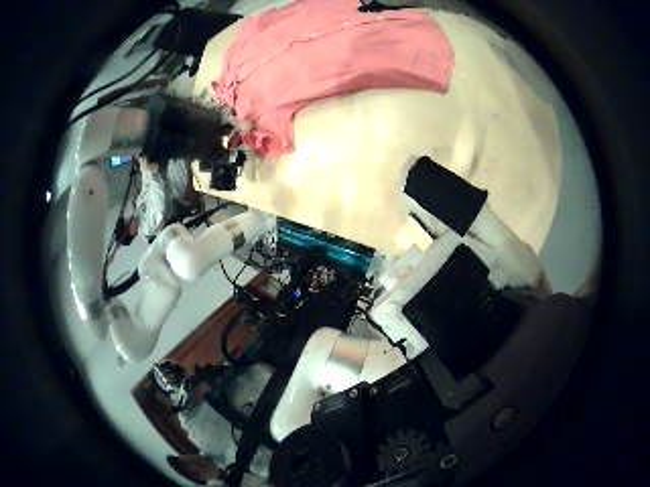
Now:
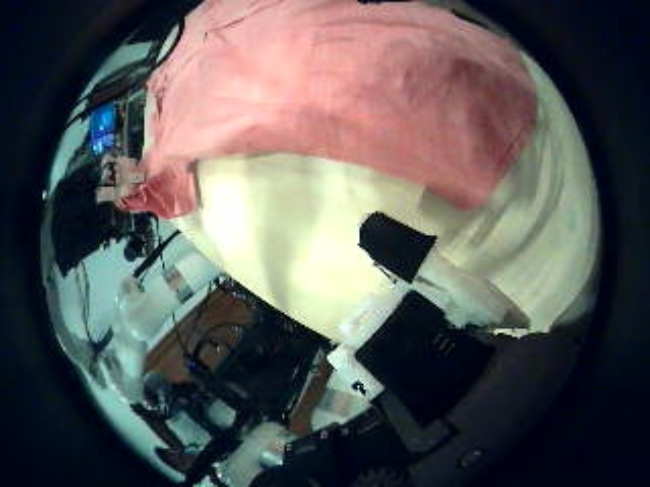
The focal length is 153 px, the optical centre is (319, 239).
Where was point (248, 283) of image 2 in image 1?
[302, 214]
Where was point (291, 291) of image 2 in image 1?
[341, 200]
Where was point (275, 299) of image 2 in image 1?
[325, 219]
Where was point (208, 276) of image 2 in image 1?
[258, 229]
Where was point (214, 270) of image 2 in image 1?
[263, 225]
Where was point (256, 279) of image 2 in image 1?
[312, 203]
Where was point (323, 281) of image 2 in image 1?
[364, 178]
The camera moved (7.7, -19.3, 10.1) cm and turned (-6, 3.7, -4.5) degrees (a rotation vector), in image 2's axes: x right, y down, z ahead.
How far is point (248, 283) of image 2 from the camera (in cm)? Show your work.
Same point in image 1: (302, 214)
Lens distortion: small
Corrected for the turn = (302, 214) rotated by (6, -3.7, 4.5) degrees = (294, 195)
Parallax in y = 195 − 283 = -88 px
Pixels from centre = 195 − 239 = -44 px
Depth = (focal length × move down − pixels from centre × move ahead) ÷ parallax = (153 × (-19.3) − (-44) × 10.1) ÷ (-88) = (-2952.9 − (-444.4)) ÷ (-88) = -2508.5 ÷ (-88) = 28.5 cm
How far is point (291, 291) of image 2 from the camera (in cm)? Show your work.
Same point in image 1: (341, 200)
Lens distortion: small
Corrected for the turn = (341, 200) rotated by (6, -3.7, 4.5) degrees = (335, 184)
Parallax in y = 184 − 291 = -107 px
Pixels from centre = 184 − 239 = -55 px
Depth = (focal length × move down − pixels from centre × move ahead) ÷ parallax = (153 × (-19.3) − (-55) × 10.1) ÷ (-107) = (-2952.9 − (-555.5)) ÷ (-107) = -2397.4 ÷ (-107) = 22.4 cm
